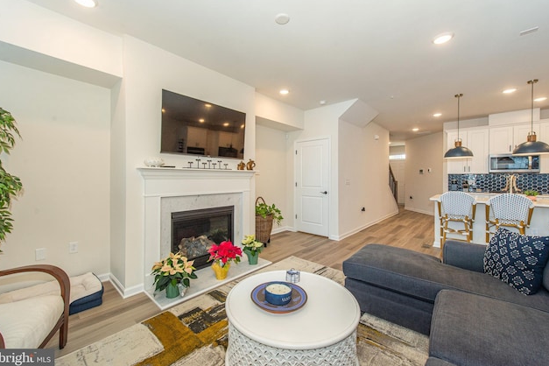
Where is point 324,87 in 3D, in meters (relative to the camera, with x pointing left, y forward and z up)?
(-0.85, 3.87, 1.61)

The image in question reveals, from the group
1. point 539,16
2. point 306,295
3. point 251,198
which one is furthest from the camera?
point 251,198

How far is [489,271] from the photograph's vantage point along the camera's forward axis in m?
1.92

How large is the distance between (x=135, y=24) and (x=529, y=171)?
734 centimetres

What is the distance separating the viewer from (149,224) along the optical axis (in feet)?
8.63

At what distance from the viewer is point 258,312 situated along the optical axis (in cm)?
145

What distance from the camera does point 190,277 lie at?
252cm

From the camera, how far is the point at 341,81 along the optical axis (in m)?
3.63

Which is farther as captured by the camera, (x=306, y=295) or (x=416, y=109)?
(x=416, y=109)

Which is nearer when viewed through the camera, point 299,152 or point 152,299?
point 152,299

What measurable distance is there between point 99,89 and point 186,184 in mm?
1540

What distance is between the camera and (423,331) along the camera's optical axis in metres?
1.83

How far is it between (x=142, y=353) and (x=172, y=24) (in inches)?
114

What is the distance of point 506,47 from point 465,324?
318 centimetres

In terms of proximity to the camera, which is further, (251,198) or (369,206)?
(369,206)

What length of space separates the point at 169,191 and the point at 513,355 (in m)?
3.02

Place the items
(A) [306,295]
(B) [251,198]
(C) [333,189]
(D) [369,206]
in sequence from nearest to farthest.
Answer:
(A) [306,295] → (B) [251,198] → (C) [333,189] → (D) [369,206]

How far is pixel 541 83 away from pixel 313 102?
359 centimetres

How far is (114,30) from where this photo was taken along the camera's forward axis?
7.87 feet

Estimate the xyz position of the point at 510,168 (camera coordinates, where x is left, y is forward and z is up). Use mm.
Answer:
(-5111, 4972, 314)

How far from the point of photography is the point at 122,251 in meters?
2.56

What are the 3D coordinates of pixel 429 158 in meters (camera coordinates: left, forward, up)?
(-5.27, 7.78, 0.82)

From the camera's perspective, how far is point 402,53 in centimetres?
280
